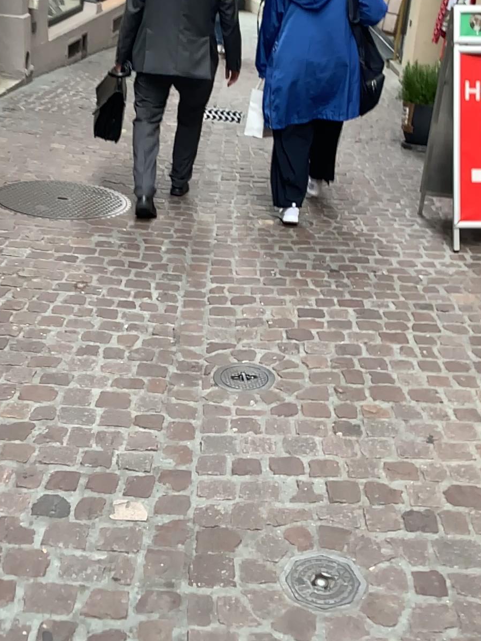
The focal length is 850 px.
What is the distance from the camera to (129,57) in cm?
424

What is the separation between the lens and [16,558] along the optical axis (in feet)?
6.60

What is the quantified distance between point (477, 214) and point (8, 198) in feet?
8.01

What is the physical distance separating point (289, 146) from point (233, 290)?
1304 mm

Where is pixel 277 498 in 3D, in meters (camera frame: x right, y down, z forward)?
(0.10, 0.47, 2.30)

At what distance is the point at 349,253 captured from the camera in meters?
4.10

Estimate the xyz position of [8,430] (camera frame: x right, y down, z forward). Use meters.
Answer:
(-0.66, 0.31, 2.49)

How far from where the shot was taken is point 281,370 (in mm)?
2969

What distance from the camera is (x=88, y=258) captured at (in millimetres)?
3815

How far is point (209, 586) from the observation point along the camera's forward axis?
6.53 ft

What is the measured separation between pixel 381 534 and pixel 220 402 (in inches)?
29.9

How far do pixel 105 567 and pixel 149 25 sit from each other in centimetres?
293

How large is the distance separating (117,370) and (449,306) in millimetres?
1448

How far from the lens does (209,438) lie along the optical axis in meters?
2.56

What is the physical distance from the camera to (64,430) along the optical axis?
8.29 feet

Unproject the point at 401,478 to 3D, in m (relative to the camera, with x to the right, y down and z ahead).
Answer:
(0.45, 0.43, 2.39)

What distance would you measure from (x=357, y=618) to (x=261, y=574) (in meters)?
0.25

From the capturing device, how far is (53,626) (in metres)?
1.83
